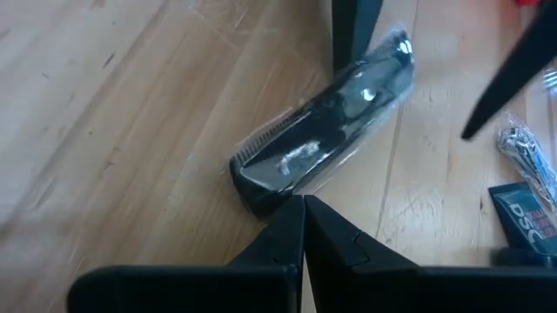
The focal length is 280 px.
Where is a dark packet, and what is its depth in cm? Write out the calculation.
Pixel: (528, 227)
Edges: (513, 184), (538, 252)
Apparent span = sqrt((538 - 513)^2 + (252 - 184)^2) = 72 px
True span: about 4.2 cm
Distance = focal length * true span / apparent span = 280 * 4.2 / 72 = 16.3 cm
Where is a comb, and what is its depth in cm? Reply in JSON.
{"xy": [289, 155], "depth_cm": 10.9}
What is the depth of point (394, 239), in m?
0.13
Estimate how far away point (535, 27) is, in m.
0.09
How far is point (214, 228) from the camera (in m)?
0.10
